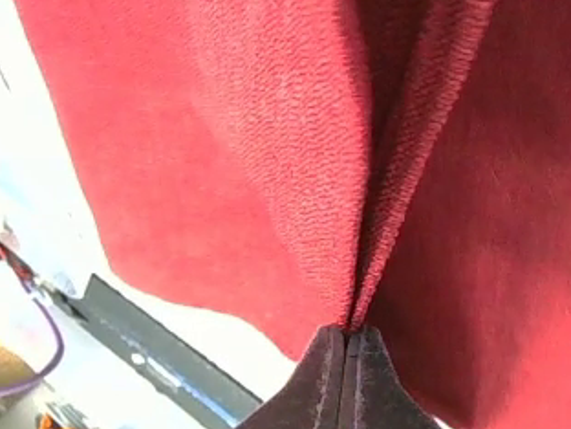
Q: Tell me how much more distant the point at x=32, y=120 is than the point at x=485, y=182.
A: 21.2 centimeters
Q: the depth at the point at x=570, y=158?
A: 14.5 centimeters
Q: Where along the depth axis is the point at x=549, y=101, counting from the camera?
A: 14.0 centimeters
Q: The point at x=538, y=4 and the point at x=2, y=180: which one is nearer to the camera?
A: the point at x=538, y=4
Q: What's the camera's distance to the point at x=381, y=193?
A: 14.7 centimeters
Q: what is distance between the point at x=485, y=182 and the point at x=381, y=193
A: 3.3 centimeters
